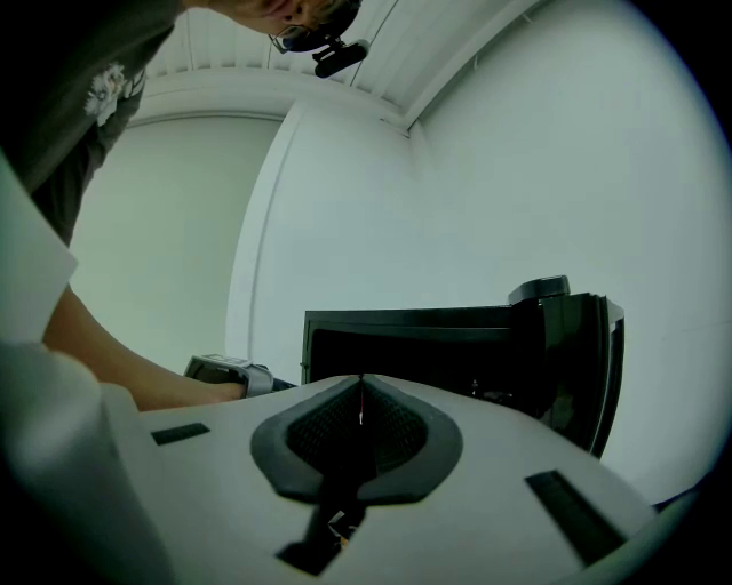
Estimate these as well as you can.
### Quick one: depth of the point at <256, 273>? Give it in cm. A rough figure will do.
66

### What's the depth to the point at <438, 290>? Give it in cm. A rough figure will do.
100

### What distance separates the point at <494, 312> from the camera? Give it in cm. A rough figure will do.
14

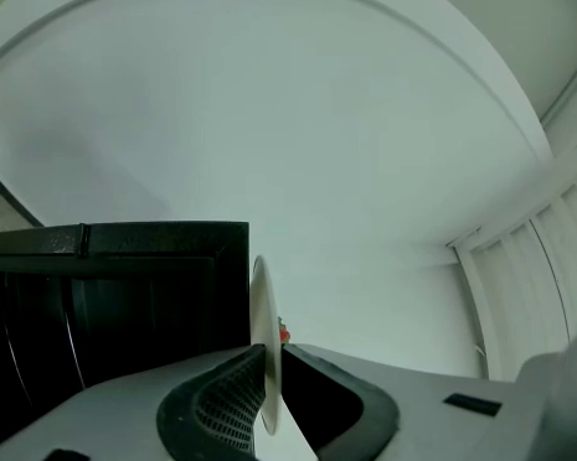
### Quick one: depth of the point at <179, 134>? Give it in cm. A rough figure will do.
41

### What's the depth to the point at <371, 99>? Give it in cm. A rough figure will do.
41

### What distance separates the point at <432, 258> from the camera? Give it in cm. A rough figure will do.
123

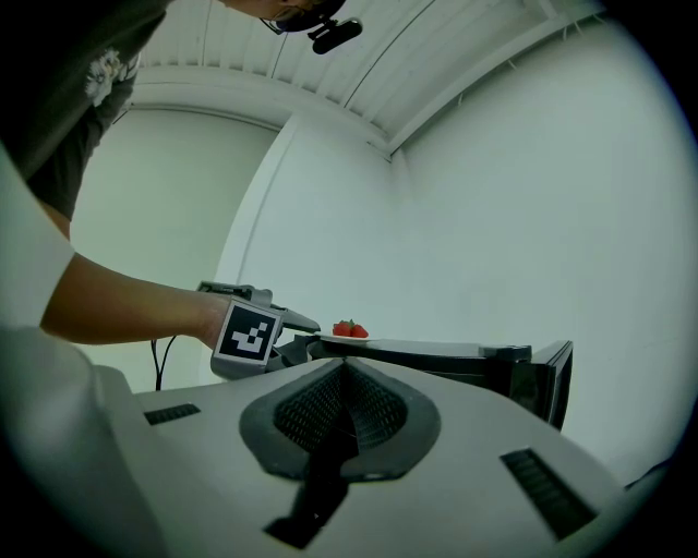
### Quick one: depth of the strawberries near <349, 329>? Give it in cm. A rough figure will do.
30

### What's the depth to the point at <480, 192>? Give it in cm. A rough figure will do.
77

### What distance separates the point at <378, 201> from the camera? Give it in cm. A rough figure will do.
122

